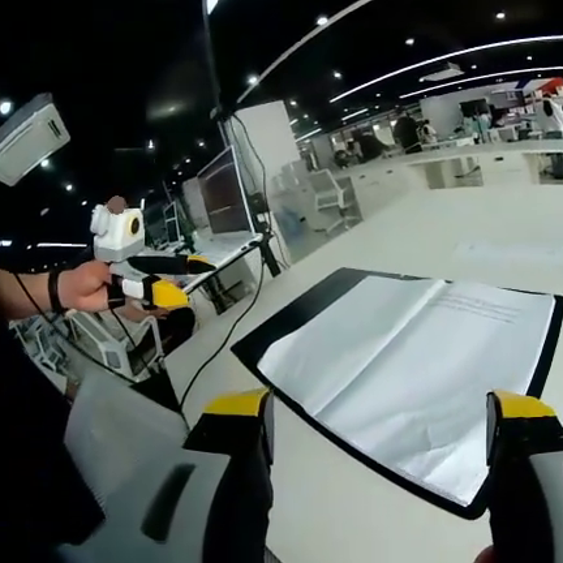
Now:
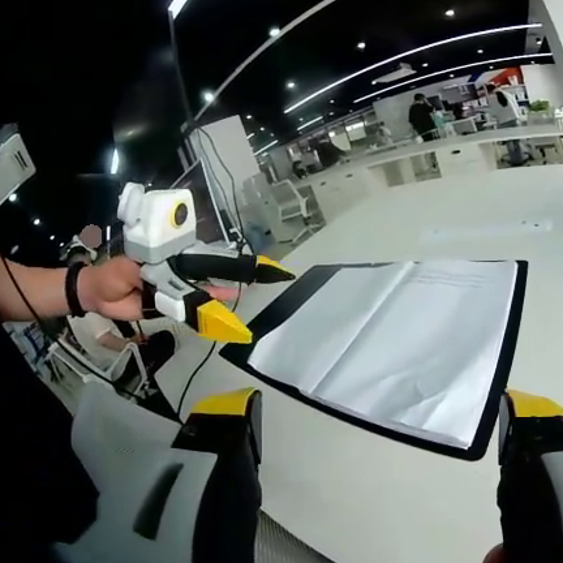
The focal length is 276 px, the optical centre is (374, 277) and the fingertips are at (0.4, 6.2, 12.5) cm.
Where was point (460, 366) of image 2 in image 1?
[478, 415]
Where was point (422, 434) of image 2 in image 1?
[424, 485]
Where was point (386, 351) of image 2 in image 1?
[402, 382]
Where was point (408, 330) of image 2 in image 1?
[429, 362]
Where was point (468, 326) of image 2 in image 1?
[494, 366]
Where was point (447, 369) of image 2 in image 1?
[464, 416]
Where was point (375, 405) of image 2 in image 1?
[381, 444]
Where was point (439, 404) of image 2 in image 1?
[447, 457]
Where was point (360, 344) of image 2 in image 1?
[375, 369]
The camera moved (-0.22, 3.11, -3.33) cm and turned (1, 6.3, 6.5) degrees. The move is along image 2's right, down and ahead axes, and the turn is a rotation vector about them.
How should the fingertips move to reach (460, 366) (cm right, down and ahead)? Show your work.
In image 1: (478, 415)
Lens distortion: too large to triangulate
Depth ≈ 26.0 cm
Right of the camera ≈ 8.8 cm
Down from the camera ≈ 9.1 cm
Offset = (right, down, depth) - fingertips = (8.8, 9.1, 26.0) - (0.4, 6.2, 12.5) = (8.4, 2.9, 13.5) cm
Between the fingers? no
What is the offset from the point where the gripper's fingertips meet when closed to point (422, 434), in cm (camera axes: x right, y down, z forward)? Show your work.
In image 1: (424, 485)
Lens distortion: too large to triangulate
Depth ≈ 21.3 cm
Right of the camera ≈ 4.3 cm
Down from the camera ≈ 14.0 cm
Offset = (right, down, depth) - fingertips = (4.3, 14.0, 21.3) - (0.4, 6.2, 12.5) = (3.9, 7.8, 8.8) cm
Between the fingers? no
